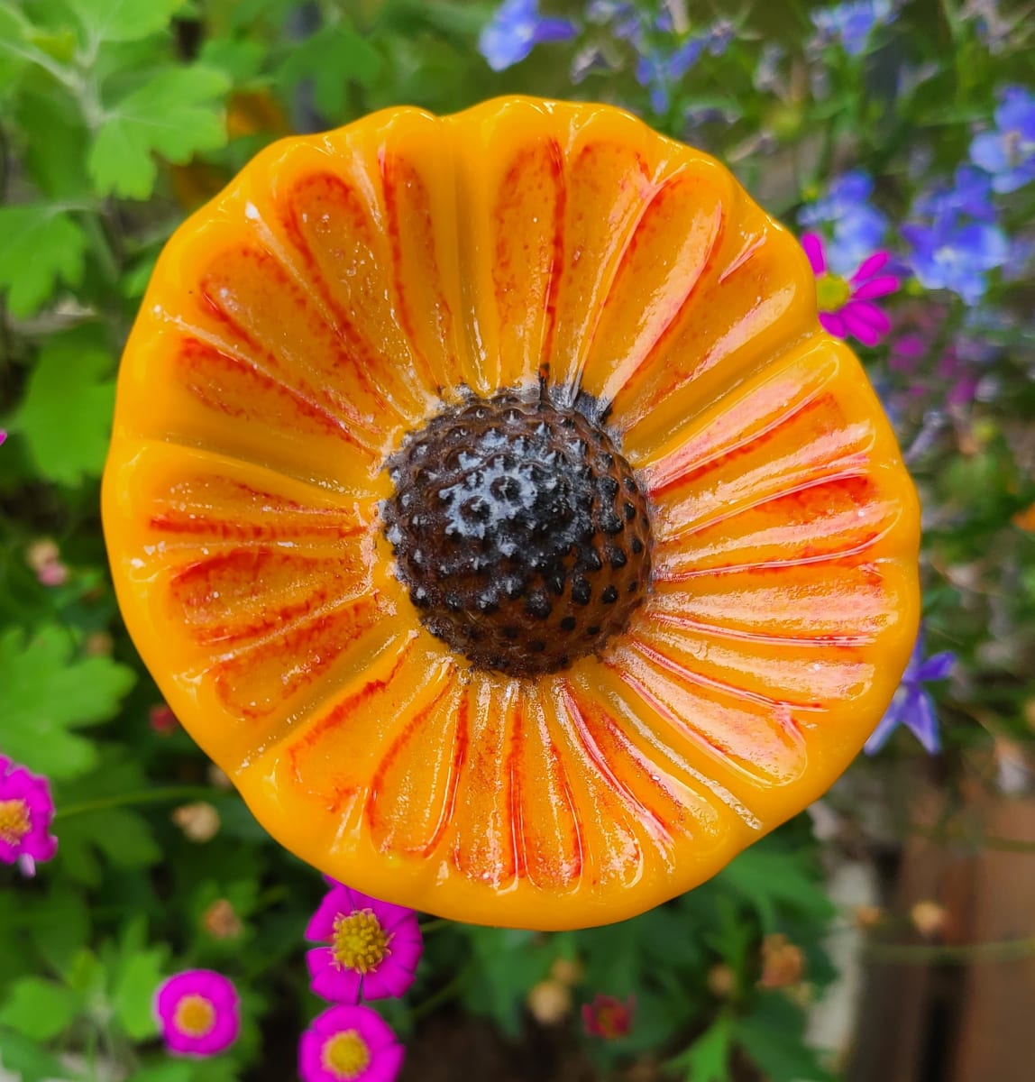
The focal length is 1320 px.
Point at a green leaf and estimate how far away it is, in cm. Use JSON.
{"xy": [68, 409], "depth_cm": 24.5}
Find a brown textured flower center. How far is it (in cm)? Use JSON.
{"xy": [519, 531], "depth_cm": 17.7}
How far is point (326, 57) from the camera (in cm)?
26.5
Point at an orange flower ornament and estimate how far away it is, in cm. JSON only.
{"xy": [507, 514], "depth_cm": 17.8}
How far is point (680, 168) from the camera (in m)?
0.192
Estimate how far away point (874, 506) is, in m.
0.188
